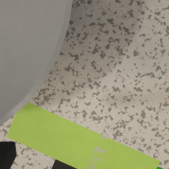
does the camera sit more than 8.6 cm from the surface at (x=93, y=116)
yes

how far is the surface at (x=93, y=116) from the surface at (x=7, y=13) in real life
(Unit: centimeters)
I'd say 9.9 cm.

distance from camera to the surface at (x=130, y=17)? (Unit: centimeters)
Depth: 19.0 cm.

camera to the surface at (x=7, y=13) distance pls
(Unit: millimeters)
Close to 193 mm.

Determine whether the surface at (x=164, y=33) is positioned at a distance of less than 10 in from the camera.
yes

